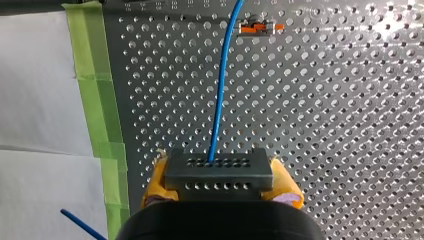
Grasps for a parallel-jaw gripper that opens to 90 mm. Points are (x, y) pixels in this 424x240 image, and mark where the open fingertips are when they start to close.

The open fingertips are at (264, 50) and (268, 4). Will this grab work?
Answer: Yes

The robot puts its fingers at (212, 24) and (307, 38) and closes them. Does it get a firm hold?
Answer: Yes

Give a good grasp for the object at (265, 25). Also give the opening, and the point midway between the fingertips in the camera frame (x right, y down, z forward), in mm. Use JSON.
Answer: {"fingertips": [[258, 48], [262, 6]], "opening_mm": 32, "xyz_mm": [37, -80, 241]}

